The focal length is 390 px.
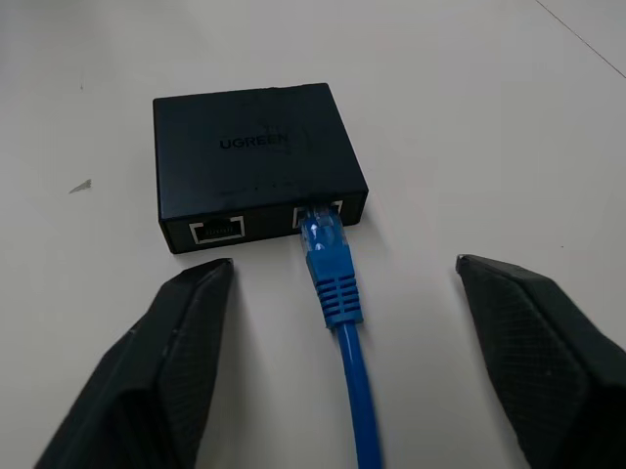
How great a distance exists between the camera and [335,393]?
9.7 cm

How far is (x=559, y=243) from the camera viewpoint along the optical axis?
128 mm

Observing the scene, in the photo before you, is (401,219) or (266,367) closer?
(266,367)

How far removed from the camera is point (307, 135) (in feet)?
0.382

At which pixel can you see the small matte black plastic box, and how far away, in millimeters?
(255, 157), 110 millimeters

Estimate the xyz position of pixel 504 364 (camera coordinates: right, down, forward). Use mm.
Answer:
(39, 26, 76)

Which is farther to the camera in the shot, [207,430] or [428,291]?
[428,291]

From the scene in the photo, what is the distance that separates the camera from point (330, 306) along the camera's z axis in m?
0.100

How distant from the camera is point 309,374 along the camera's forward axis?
0.325 feet

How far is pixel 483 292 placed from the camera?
8.7cm

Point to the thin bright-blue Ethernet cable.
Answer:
[343, 331]

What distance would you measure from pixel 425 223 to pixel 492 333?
51 mm

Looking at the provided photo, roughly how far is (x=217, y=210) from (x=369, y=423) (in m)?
0.063

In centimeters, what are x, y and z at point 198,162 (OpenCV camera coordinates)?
(-3.1, -2.0, 10.7)

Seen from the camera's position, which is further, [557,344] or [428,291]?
[428,291]

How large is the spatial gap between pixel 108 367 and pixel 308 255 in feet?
0.190

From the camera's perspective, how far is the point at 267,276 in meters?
0.113

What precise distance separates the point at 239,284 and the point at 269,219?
2.1 cm

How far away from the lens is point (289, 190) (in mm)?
105
